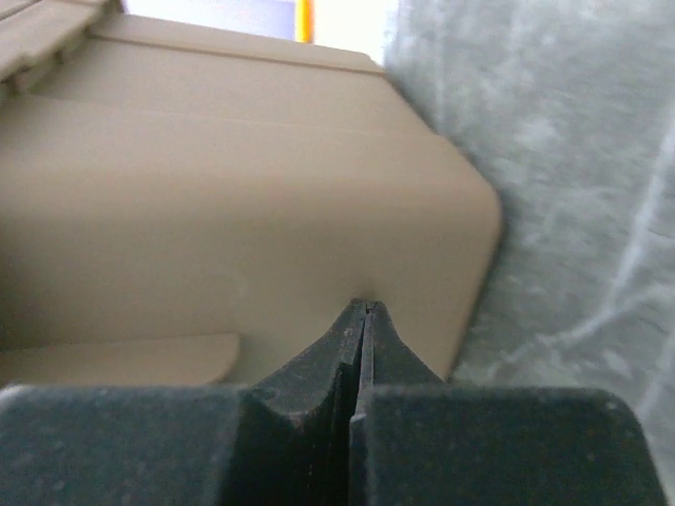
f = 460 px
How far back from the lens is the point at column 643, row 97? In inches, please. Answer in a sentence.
The point at column 643, row 97 is at a depth of 4 in.

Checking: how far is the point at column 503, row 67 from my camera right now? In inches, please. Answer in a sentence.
Measured from the camera, the point at column 503, row 67 is 6 in away.

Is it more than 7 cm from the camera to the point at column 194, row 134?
yes

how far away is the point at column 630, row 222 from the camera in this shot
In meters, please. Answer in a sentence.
Relative to the camera, the point at column 630, row 222 sits at a depth of 0.11 m.

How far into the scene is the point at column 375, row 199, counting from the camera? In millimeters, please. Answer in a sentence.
In this image, the depth of the point at column 375, row 199 is roughly 138 mm.

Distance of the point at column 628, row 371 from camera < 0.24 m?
yes

